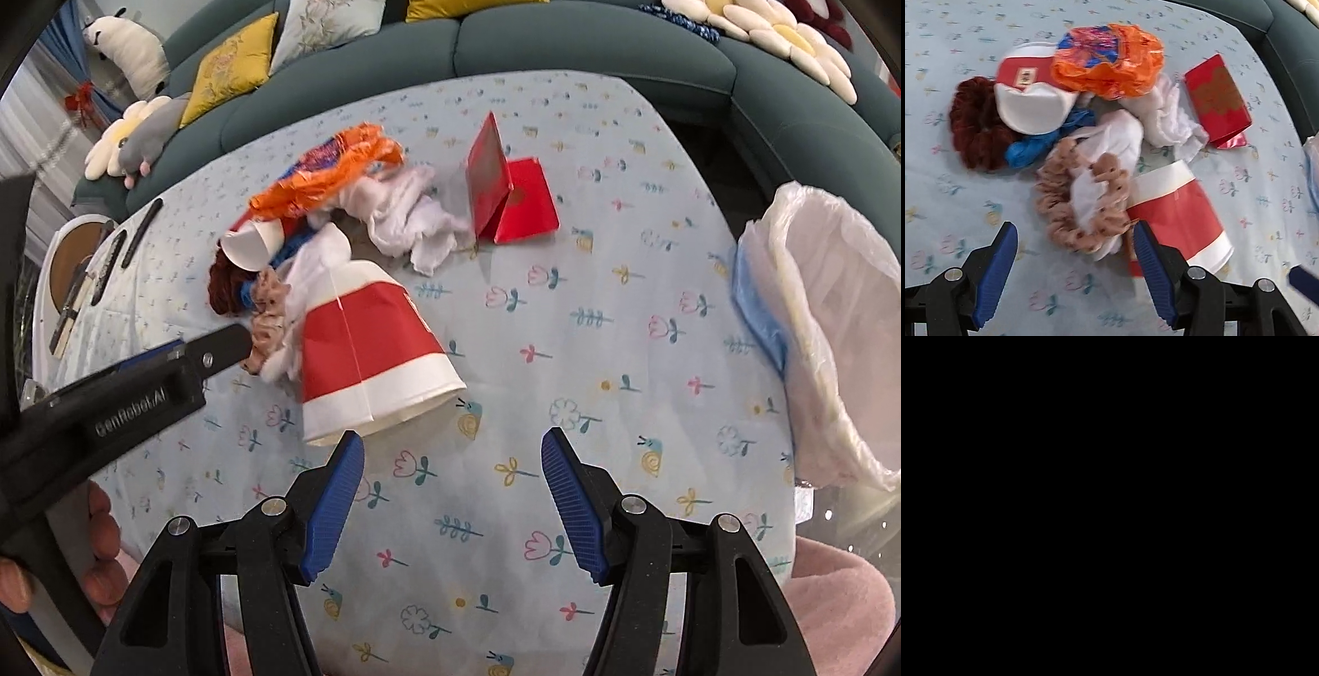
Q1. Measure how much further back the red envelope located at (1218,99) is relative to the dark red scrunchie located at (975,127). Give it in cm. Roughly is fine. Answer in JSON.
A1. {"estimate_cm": 6}

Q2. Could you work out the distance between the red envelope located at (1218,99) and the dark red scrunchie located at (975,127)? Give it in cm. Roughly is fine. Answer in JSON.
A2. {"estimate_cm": 23}

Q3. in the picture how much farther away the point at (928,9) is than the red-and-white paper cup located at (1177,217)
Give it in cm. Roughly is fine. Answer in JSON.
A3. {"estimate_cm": 10}

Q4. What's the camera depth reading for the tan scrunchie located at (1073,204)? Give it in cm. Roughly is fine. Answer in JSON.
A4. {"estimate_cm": 16}

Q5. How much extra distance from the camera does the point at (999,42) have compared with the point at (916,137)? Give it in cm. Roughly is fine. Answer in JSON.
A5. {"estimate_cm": 7}

